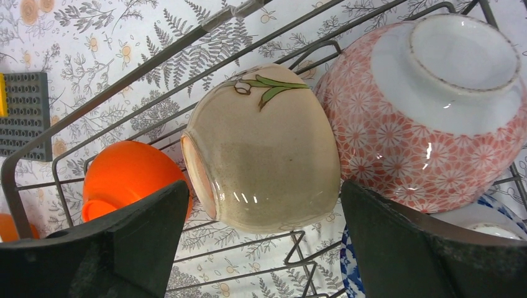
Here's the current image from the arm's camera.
my fingertips and the orange bowl at pixel (x=132, y=170), less than 0.2 meters apart?
[A] No
[B] Yes
Answer: B
In this image, how far are the gripper's fingertips from the pink patterned bowl at pixel (x=419, y=90)?
[A] 0.05 meters
[B] 0.09 meters
[C] 0.03 meters
[D] 0.15 meters
Answer: B
